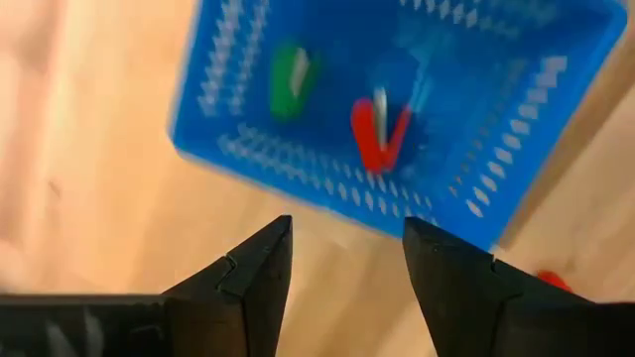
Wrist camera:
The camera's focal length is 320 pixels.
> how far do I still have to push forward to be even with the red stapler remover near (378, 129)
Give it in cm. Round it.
8
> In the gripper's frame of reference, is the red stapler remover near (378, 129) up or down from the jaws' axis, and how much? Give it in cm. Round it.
2 up
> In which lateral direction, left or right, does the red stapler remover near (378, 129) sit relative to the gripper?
right
